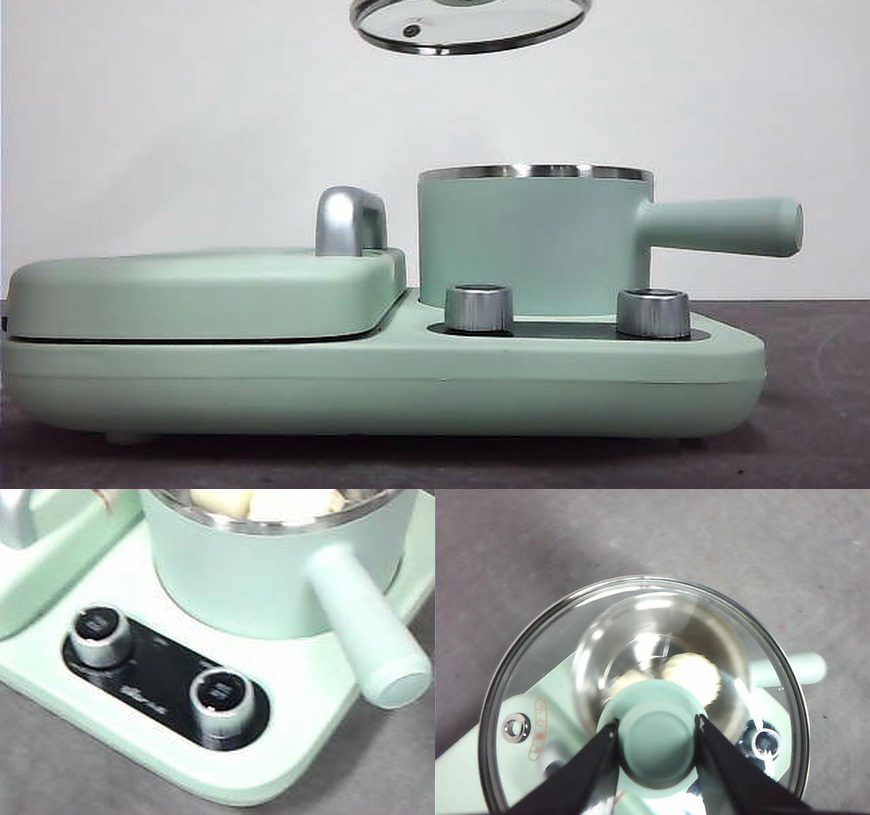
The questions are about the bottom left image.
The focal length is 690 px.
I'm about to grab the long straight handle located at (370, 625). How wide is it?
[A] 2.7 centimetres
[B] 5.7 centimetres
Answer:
A
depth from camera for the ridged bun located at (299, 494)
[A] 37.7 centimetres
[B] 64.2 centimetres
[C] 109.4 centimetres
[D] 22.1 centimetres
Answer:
A
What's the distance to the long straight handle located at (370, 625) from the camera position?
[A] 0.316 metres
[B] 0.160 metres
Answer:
A
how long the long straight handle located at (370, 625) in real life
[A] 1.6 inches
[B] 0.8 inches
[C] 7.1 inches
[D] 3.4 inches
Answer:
D
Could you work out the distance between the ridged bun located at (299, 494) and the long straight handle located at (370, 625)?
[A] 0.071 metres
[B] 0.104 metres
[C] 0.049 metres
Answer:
B
